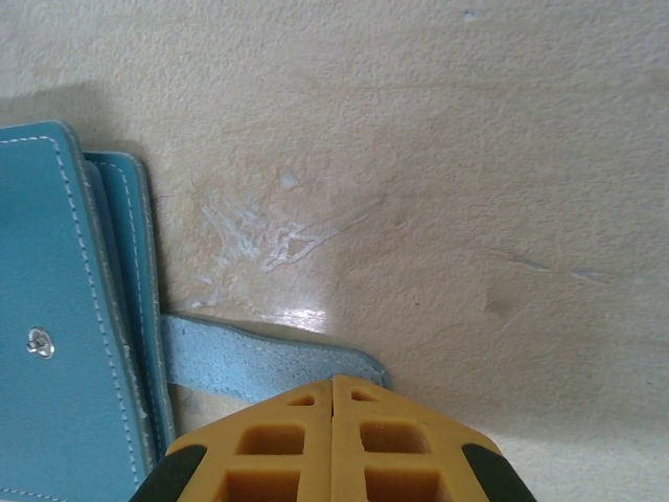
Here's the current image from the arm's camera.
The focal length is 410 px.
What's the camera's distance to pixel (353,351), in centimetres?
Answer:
9.3 cm.
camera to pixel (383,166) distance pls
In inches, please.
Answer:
3.1 in.
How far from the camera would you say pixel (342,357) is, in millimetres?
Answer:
93 mm.
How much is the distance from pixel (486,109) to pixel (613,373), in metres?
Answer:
0.055 m.
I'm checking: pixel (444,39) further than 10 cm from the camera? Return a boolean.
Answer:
False
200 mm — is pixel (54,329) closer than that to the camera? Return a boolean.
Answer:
True
